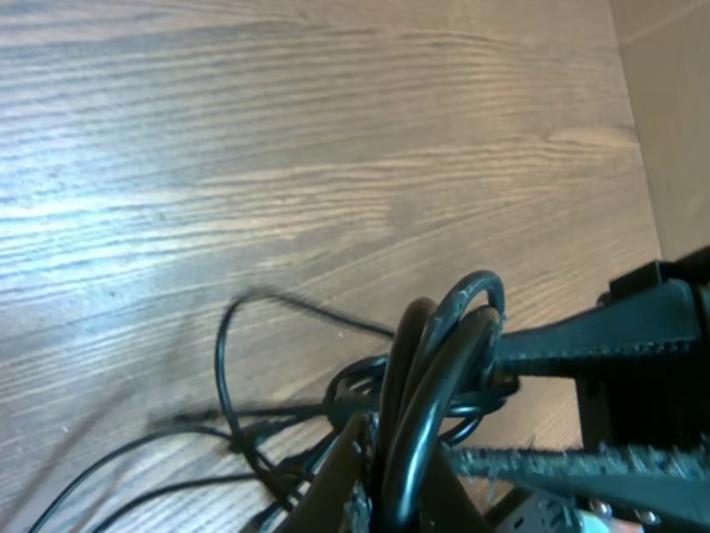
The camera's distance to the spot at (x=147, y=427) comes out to 31.6 cm.
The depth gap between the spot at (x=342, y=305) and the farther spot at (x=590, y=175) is 23.3 cm.
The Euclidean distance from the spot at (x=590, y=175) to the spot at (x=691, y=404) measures 57.2 cm.
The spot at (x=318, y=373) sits 38.4 cm from the camera.
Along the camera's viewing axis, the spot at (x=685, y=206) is 68.9 cm out.
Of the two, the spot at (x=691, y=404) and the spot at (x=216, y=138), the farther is the spot at (x=216, y=138).
